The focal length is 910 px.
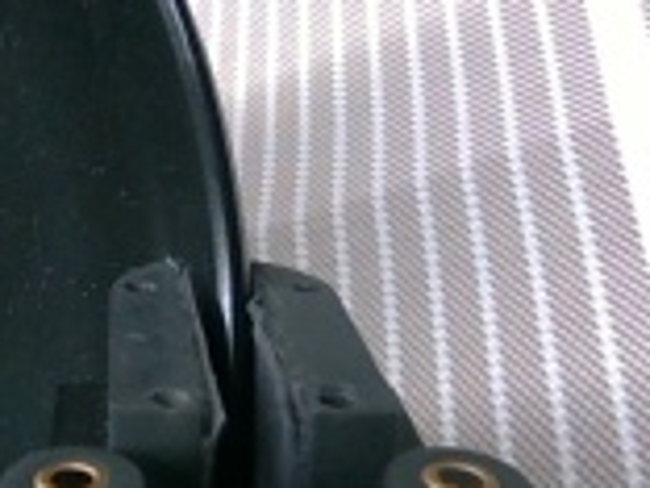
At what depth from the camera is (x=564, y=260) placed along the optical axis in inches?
9.40

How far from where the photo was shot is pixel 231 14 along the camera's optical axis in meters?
0.357

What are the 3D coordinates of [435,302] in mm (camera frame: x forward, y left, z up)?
(249, -28, -16)

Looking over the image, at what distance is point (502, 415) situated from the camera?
0.225 m

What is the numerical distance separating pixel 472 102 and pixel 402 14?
50 mm

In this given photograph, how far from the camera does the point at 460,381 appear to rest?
0.769 ft

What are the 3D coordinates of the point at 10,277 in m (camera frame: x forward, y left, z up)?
(0.168, 0.061, -0.006)

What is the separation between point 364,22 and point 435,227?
3.58 inches

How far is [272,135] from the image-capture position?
0.310 meters

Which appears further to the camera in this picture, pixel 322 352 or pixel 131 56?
pixel 131 56

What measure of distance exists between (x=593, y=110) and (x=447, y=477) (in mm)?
199

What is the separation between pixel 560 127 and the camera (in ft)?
0.850

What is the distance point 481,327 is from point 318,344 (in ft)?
0.515

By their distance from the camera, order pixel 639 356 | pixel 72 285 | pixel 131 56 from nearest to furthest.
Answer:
pixel 131 56, pixel 72 285, pixel 639 356

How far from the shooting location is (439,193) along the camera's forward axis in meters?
0.266

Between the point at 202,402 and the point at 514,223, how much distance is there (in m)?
0.185

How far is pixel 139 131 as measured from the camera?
13.5 centimetres

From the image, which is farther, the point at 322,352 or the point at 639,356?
the point at 639,356

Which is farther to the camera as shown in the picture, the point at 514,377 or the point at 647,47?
the point at 647,47

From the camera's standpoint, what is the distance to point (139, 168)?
13.6cm

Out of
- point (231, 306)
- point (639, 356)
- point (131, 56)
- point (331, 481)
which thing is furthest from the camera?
point (639, 356)

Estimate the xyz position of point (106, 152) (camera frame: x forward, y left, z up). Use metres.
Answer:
(0.147, 0.036, 0.015)
